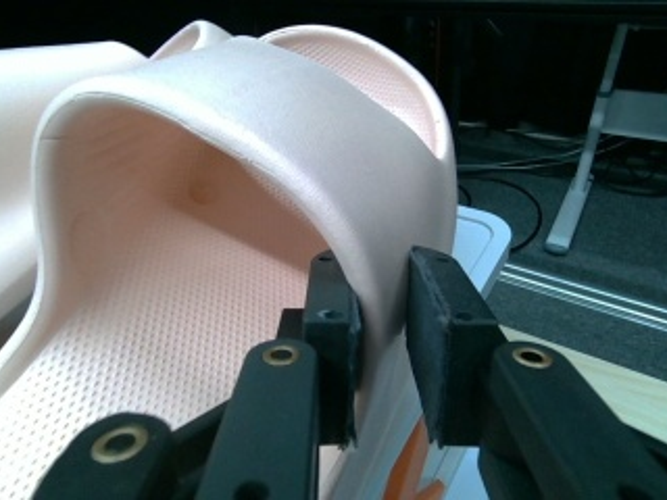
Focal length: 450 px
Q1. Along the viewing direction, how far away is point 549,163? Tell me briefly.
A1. Point 549,163 appears at a camera distance of 1.86 m.

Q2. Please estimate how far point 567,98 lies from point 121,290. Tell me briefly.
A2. As the crow flies, point 567,98 to point 121,290 is 2.14 m.

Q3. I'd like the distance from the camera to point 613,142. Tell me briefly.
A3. Relative to the camera, point 613,142 sits at a depth of 1.77 m.

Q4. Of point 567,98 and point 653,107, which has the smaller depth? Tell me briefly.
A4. Of point 567,98 and point 653,107, the camera is closer to point 653,107.

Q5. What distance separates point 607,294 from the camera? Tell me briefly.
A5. The distance from the camera to point 607,294 is 1.31 m.

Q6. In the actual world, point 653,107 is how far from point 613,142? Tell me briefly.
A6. The distance of point 653,107 from point 613,142 is about 0.38 m.

